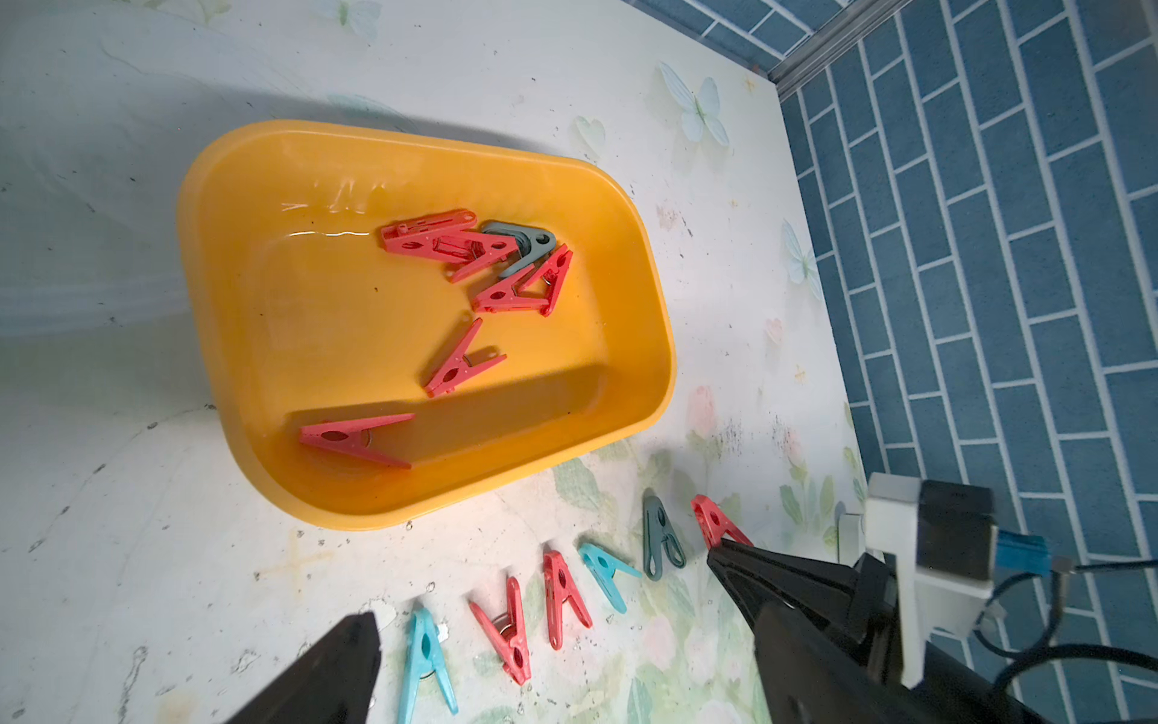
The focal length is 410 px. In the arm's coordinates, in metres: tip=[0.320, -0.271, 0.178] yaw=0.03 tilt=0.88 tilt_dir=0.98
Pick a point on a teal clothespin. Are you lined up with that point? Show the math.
Teal clothespin: pixel (601, 562)
Spot straight below the gripper: (399, 536)
Offset right in the picture ≈ 0.137 m
Offset up in the picture ≈ -0.026 m
Picture right, in the arm's axes = (cos(yaw), sin(yaw)) = (cos(0.03), sin(0.03)) = (1.000, 0.030)
Picture up, in the arm's axes = (-sin(yaw), cos(yaw)) = (-0.030, 1.000)
Move = offset right · picture right + offset up · picture up = 0.137 · (1.000, 0.030) + (-0.026) · (-0.030, 1.000) = (0.138, -0.022) m
New position = tip + move = (0.320, -0.271) + (0.138, -0.022) = (0.458, -0.293) m
Distance to move = √(0.138² + (-0.022)²) = 0.140 m
Lined up (within 0.02 m)? 0.140 ≥ 0.02, so no
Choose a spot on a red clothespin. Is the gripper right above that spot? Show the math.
Red clothespin: pixel (508, 639)
Spot straight below the gripper: (399, 536)
Offset right in the picture ≈ 0.064 m
Offset up in the picture ≈ -0.059 m
Picture right, in the arm's axes = (cos(yaw), sin(yaw)) = (cos(0.03), sin(0.03)) = (1.000, 0.030)
Picture up, in the arm's axes = (-sin(yaw), cos(yaw)) = (-0.030, 1.000)
Move = offset right · picture right + offset up · picture up = 0.064 · (1.000, 0.030) + (-0.059) · (-0.030, 1.000) = (0.066, -0.057) m
New position = tip + move = (0.320, -0.271) + (0.066, -0.057) = (0.386, -0.328) m
Distance to move = √(0.066² + (-0.057)²) = 0.087 m
Lined up (within 0.02 m)? 0.087 ≥ 0.02, so no
